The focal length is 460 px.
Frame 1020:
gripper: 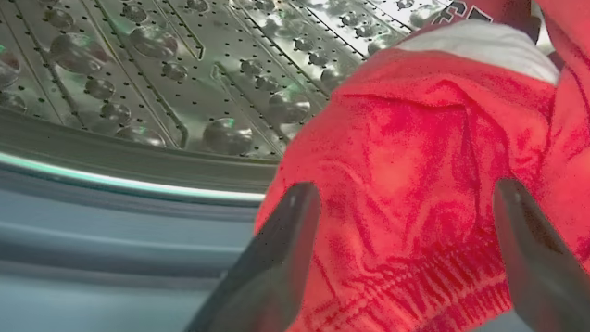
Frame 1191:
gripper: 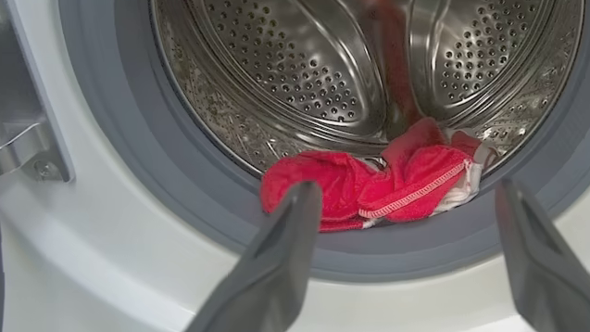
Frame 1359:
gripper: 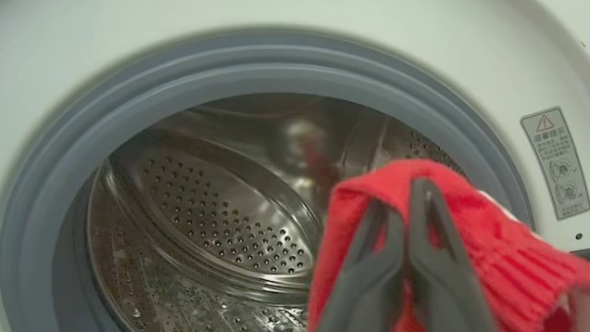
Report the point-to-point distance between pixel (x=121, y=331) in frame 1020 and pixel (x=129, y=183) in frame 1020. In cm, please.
5.0
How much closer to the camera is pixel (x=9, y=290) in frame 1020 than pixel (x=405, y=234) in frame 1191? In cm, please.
19.7
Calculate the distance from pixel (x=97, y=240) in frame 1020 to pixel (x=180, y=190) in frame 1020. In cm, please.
3.0
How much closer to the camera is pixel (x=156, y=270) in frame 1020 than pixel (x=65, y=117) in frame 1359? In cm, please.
9.8
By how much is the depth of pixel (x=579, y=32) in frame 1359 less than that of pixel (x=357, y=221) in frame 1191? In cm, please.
14.7
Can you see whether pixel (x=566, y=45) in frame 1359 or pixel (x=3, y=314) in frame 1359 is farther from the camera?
pixel (x=3, y=314) in frame 1359
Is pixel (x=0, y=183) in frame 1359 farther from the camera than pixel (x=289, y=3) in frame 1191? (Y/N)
N
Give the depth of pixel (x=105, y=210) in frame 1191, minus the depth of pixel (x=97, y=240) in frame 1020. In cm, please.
16.9
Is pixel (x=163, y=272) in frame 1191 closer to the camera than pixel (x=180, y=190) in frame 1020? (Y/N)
N
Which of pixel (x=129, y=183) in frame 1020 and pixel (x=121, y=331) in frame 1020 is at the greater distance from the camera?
pixel (x=129, y=183) in frame 1020
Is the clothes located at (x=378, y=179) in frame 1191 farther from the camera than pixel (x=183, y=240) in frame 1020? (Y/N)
Y
